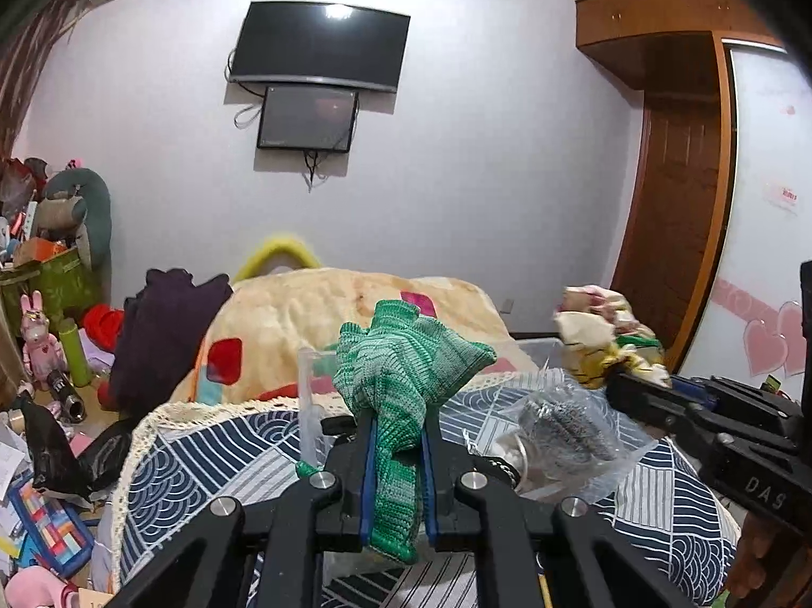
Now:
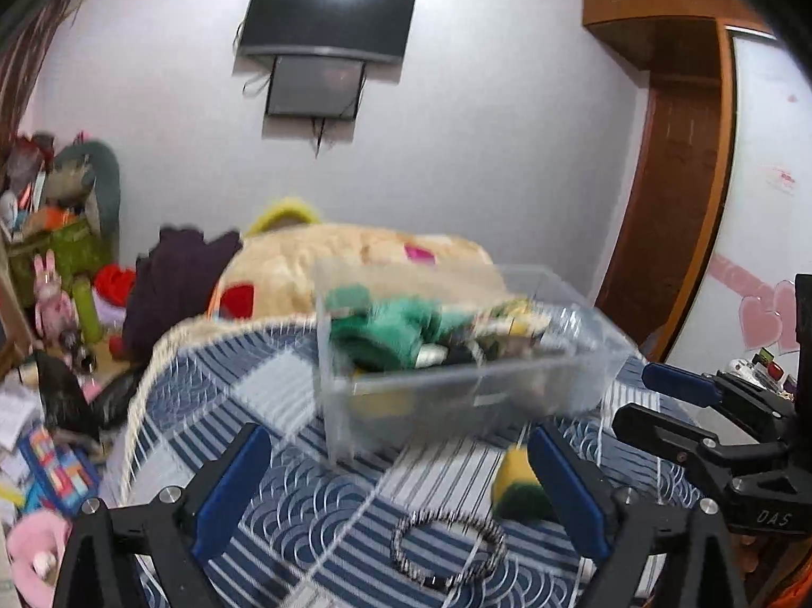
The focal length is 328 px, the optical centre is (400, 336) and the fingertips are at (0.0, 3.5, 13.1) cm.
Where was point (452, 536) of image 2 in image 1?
out of view
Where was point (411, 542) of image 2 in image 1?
out of view
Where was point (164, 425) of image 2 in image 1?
[147, 529]
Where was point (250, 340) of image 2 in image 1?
[233, 428]
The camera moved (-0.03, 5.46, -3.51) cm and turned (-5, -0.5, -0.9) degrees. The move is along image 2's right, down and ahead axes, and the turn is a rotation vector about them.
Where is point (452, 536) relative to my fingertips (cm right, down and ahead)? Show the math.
Match in image 1: out of view, so can't triangulate
Depth by eye: about 16.9 cm
Right of the camera: about 3.2 cm
Down from the camera: about 12.1 cm
Offset = (right, down, depth) - fingertips = (3.2, 12.1, 16.9) - (0.0, 3.5, 13.1) = (3.2, 8.6, 3.8) cm
Between the fingers? no
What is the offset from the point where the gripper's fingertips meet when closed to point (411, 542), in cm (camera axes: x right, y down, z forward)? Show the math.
Match in image 1: out of view, so can't triangulate
Depth by eye: about 16.4 cm
Right of the camera: about 0.6 cm
Down from the camera: about 12.1 cm
Offset = (right, down, depth) - fingertips = (0.6, 12.1, 16.4) - (0.0, 3.5, 13.1) = (0.6, 8.6, 3.3) cm
Between the fingers? no
